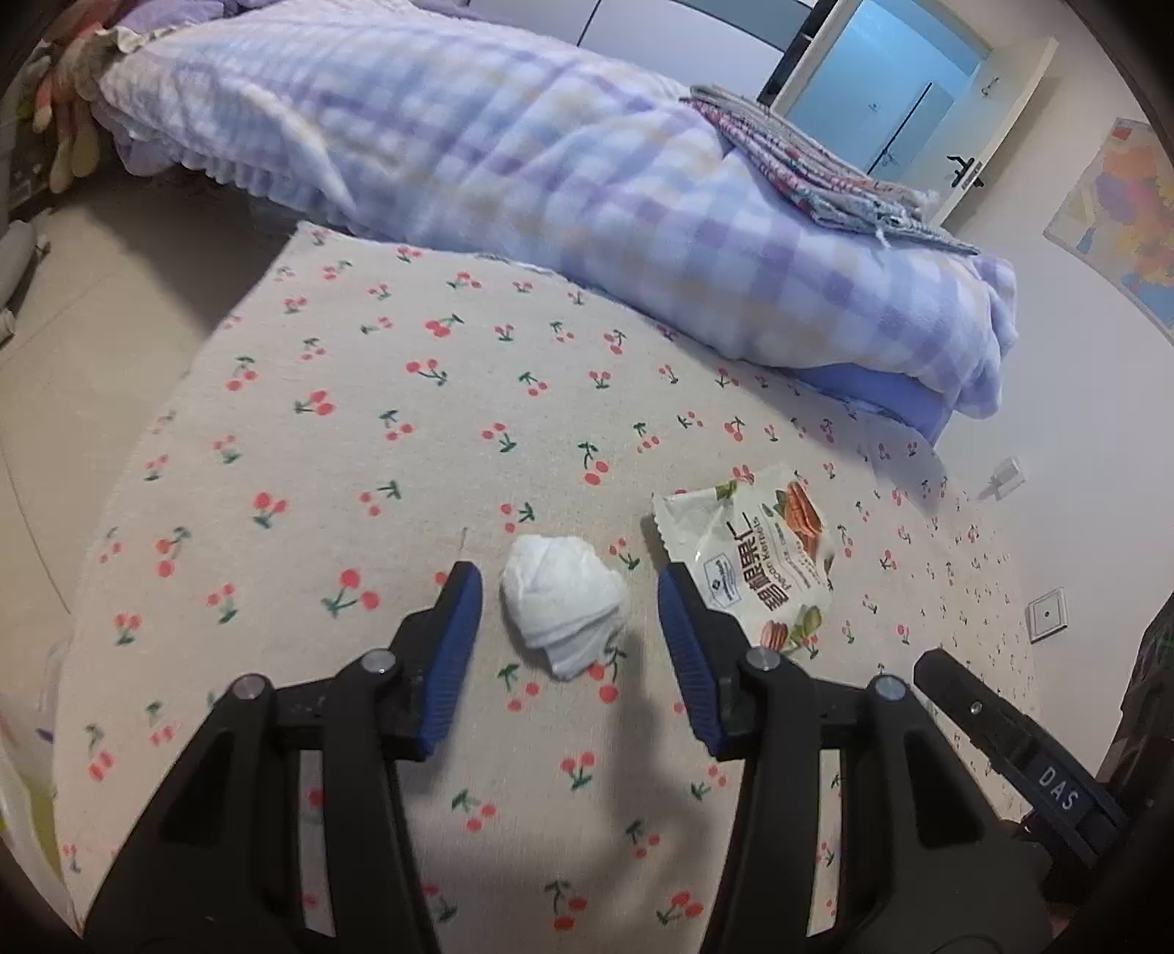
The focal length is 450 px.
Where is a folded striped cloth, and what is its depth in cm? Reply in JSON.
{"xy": [807, 169], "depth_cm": 21.7}
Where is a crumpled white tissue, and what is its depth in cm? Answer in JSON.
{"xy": [563, 602], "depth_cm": 12.0}
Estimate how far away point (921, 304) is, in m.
0.186
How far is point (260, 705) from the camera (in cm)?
5.8
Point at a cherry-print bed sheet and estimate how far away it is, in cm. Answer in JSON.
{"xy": [352, 439], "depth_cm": 14.6}
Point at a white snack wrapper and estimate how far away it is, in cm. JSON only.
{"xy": [763, 565], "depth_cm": 15.6}
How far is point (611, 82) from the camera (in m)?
0.246
